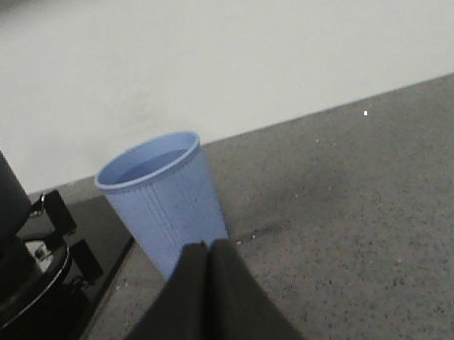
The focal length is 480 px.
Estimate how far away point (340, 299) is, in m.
0.305
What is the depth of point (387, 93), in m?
0.593
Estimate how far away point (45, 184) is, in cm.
74.3
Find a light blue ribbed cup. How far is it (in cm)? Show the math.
Location: (165, 202)
Opposite edges: (126, 228), (208, 171)
Span in the image = √((208 − 126)² + (228 − 171)²) = 100 px
True span ≈ 7.0 cm
Depth = focal length × true span ÷ span in the image = 480 × 7.0 ÷ 100 = 33.6 cm
